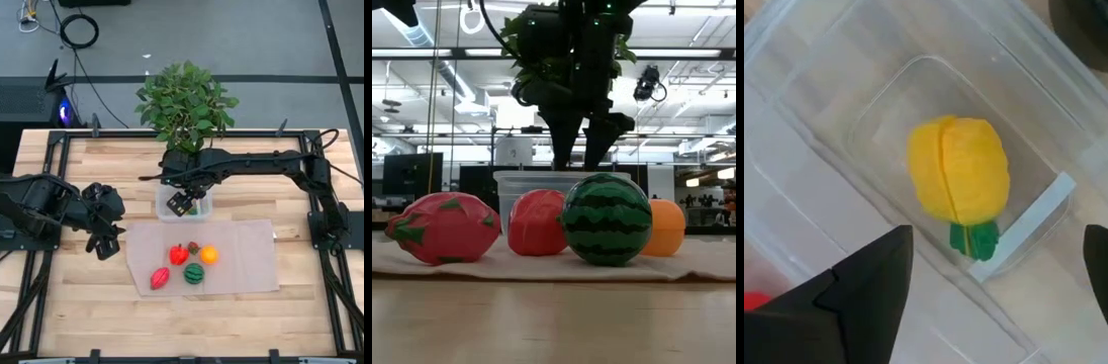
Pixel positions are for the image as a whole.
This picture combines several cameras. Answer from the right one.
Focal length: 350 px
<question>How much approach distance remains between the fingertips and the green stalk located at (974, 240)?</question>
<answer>Roughly 0.061m.</answer>
